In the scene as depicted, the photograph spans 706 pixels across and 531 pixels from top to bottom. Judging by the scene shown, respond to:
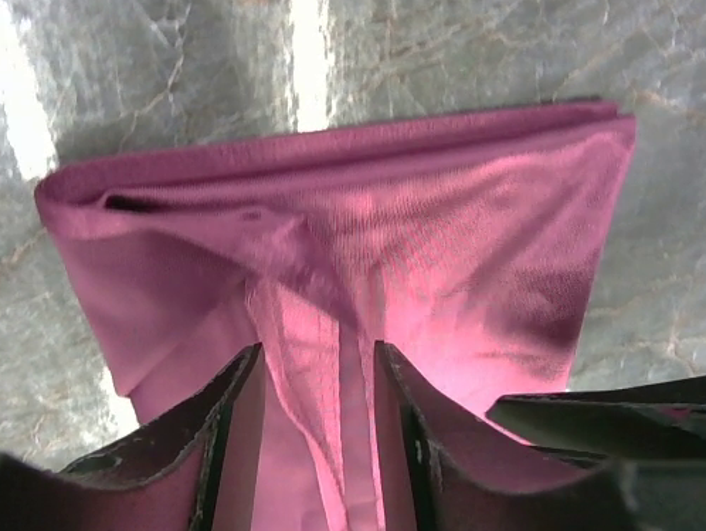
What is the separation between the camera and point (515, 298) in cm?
20.6

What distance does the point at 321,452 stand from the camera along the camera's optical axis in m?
0.21

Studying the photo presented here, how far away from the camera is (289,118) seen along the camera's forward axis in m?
0.15

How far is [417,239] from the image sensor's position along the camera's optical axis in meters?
0.18

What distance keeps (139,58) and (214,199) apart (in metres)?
0.04

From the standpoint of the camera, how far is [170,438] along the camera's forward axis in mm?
84

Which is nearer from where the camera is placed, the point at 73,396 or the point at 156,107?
the point at 156,107

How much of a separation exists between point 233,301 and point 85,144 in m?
0.06

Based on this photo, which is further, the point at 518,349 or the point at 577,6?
the point at 518,349

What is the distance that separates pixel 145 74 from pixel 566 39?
116 mm

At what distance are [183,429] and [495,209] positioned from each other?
12.5cm

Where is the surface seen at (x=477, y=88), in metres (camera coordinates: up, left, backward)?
(0.050, -0.035, -0.162)

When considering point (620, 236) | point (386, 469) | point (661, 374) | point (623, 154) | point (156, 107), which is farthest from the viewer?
point (661, 374)

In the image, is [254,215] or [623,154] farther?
[623,154]

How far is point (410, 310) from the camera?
0.19m

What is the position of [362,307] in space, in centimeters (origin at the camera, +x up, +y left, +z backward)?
(-1.4, -0.3, -18.5)

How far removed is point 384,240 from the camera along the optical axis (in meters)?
0.17

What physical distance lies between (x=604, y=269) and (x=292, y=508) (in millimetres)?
159

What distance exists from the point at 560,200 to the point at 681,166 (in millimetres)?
52

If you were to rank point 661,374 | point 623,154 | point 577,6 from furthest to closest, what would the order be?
point 661,374 > point 623,154 > point 577,6

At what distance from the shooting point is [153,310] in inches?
6.28

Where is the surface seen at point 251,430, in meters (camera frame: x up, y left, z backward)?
(-0.035, 0.022, -0.117)

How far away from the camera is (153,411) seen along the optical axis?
185 mm
